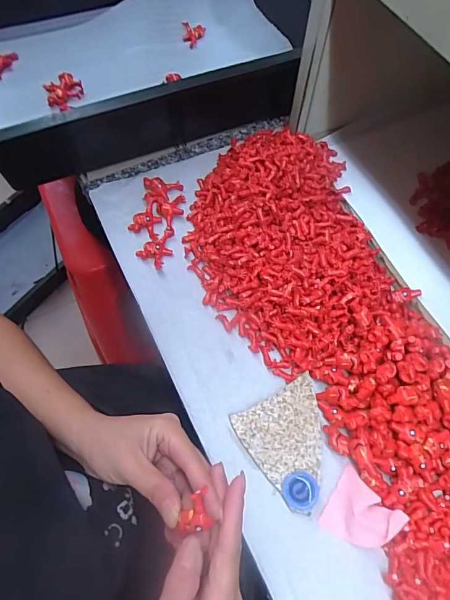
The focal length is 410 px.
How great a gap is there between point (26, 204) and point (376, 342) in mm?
1173

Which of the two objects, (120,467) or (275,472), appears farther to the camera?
(275,472)

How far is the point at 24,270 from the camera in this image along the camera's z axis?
1253 mm

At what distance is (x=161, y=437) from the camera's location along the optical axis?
0.30m

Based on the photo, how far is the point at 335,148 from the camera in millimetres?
512

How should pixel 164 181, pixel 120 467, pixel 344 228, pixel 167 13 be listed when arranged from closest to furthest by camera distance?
1. pixel 120 467
2. pixel 344 228
3. pixel 164 181
4. pixel 167 13

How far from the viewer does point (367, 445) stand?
0.35 m

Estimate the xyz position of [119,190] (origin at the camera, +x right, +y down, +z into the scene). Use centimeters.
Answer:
(-12.5, -13.0, 48.8)

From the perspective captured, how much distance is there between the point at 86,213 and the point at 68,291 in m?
0.56

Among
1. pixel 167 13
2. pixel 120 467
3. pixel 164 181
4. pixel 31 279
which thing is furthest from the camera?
pixel 31 279

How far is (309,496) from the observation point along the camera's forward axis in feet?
1.15

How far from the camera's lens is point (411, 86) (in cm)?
46.4

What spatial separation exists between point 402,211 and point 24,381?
43.1cm

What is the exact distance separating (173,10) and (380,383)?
601mm

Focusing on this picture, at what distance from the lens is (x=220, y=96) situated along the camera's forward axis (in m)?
0.46

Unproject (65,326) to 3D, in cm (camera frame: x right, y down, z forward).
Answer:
(-47.5, 7.8, 122.7)

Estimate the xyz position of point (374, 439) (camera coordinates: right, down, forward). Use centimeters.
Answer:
(12.8, 11.9, 35.2)

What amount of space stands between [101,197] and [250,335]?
0.792ft

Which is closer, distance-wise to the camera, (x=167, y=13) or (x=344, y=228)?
(x=344, y=228)

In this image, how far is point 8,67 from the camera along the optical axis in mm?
555

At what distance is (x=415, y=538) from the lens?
335mm

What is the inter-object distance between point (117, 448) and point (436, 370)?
288mm

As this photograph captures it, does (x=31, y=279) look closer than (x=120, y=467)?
No
